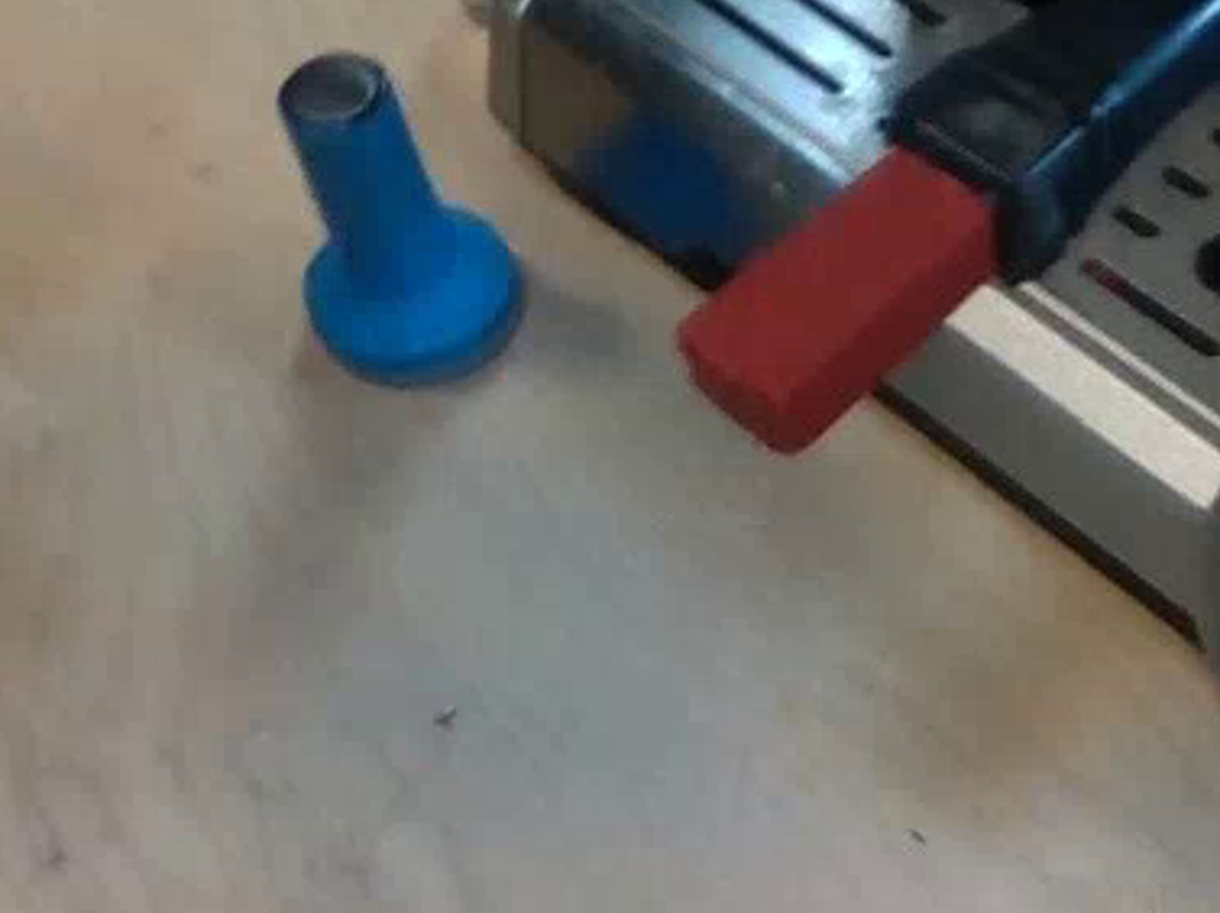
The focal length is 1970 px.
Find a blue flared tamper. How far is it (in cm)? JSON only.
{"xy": [393, 241], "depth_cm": 44.7}
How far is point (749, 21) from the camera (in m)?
0.449
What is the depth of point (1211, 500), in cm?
37.6
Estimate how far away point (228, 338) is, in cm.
48.1
